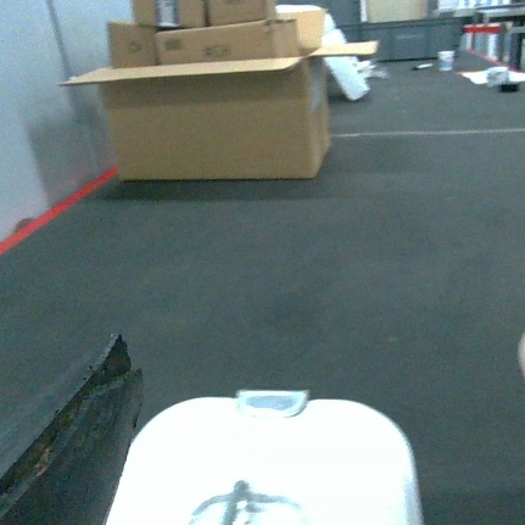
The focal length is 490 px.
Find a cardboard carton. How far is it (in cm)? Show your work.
Pixel: (163, 0)
Edge pixels: (132, 0), (204, 0)
Apparent size = 204 - 132 = 72 px
Real size ≈ 14.8 cm
Distance = focal length * real size / apparent size = 490 * 14.8 / 72 = 100.7 cm
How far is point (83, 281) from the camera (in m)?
0.724
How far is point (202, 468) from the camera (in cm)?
39.2
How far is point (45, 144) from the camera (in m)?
1.045
